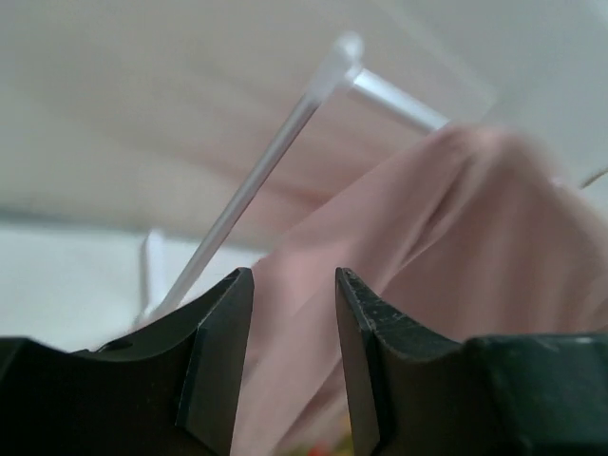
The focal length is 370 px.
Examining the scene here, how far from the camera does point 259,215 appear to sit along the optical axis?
0.83 meters

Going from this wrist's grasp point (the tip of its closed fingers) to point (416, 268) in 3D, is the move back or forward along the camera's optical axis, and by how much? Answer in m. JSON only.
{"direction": "forward", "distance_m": 0.064}

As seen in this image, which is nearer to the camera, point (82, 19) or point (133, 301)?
point (82, 19)

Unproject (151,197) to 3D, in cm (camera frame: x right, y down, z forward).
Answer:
(-28.8, -6.7, 68.7)

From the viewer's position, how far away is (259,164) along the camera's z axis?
16.53 inches

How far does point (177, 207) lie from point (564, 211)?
26.01 inches

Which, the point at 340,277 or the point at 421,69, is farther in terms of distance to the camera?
the point at 421,69

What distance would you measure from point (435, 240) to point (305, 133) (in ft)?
1.74

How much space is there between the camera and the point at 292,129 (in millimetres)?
390

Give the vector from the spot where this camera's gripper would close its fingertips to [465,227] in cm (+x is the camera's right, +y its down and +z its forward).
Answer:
(9.5, -2.0, 5.9)

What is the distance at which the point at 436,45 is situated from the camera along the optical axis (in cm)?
64.4

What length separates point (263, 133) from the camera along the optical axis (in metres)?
0.67

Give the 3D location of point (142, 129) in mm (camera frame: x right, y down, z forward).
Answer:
(-258, -163, 579)

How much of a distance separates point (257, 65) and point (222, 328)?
1.798 feet

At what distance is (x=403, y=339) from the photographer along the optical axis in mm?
75

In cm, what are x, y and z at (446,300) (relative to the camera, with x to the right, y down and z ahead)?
(8.3, 4.0, 22.0)

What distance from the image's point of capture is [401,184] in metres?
0.20

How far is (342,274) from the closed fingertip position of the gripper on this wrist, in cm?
2.7

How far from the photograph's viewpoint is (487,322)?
0.21 m

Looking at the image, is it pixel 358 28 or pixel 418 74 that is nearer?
pixel 358 28

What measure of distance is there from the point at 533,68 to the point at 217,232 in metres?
0.74

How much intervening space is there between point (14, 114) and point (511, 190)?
606 millimetres

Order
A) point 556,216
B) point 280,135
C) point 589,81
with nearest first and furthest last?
1. point 556,216
2. point 280,135
3. point 589,81

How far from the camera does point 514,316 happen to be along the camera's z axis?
207mm

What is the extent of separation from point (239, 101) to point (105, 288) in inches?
14.85

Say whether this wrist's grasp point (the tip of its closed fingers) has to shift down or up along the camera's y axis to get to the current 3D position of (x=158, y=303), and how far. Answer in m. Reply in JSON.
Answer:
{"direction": "down", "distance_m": 0.101}

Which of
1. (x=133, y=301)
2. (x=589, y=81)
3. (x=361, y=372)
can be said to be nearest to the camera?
(x=361, y=372)
